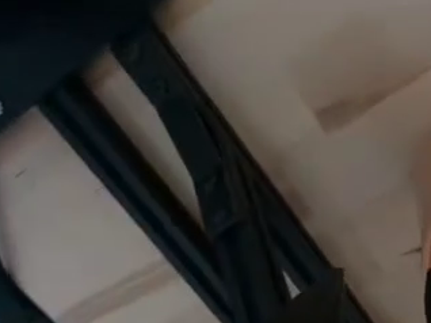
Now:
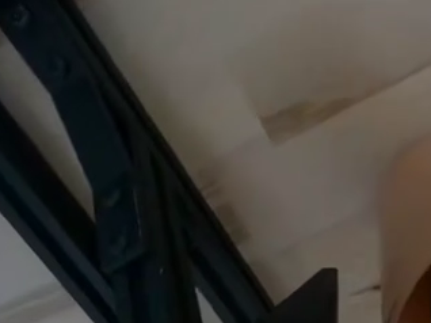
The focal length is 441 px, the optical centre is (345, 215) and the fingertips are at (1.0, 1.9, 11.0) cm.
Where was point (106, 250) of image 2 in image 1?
[209, 220]
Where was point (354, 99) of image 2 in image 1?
[390, 90]
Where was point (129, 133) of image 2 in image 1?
[215, 133]
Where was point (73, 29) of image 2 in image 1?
[169, 57]
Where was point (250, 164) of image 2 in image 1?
[308, 153]
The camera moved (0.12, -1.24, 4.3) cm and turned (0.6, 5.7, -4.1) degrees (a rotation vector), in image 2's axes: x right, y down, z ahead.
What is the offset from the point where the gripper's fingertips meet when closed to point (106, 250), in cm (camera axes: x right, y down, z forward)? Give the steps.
Same point in image 1: (209, 220)
Lens distortion: small
With the camera's turn undone = (209, 220) rotated by (-0.6, -5.7, 4.1) degrees = (159, 213)
Disparity in x = 159 - 106 = 53 px
Pixels from centre = 159 - 345 = -186 px
Depth = (focal length * move right - pixels from centre * move ahead) / disparity = (441 * 0.12 - (-186) * 4.3) / 53 = (52.92 - (-799.8)) / 53 = 852.72 / 53 = 16.1 cm
Right of the camera = (x - centre x) * depth / focal length = (106 - 345) * 16.1 / 441 = -8.7 cm
Down from the camera = (y - centre y) * depth / focal length = (250 - 215) * 16.1 / 441 = 1.3 cm
From the fingertips = (right, down, depth) - fingertips = (-8.7, 1.3, 16.1) - (1.0, 1.9, 11.0) = (-9.7, -0.6, 5.1) cm
Between the fingers? no
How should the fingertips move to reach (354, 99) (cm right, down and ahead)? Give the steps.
Same point in image 1: (390, 90)
Lens distortion: small
With the camera's turn undone = (390, 90) rotated by (-0.6, -5.7, 4.1) degrees = (355, 98)
Disparity in x = 355 - 354 = 1 px, too small to triangulate
Estimated depth ≈ 20.2 cm
Right of the camera = (x - centre x) * depth / focal length = (354 - 345) * 20.2 / 441 = 0.4 cm
Down from the camera = (y - centre y) * depth / focal length = (99 - 215) * 20.2 / 441 = -5.3 cm
From the fingertips = (right, down, depth) - fingertips = (0.4, -5.3, 20.2) - (1.0, 1.9, 11.0) = (-0.6, -7.2, 9.2) cm
Between the fingers? no
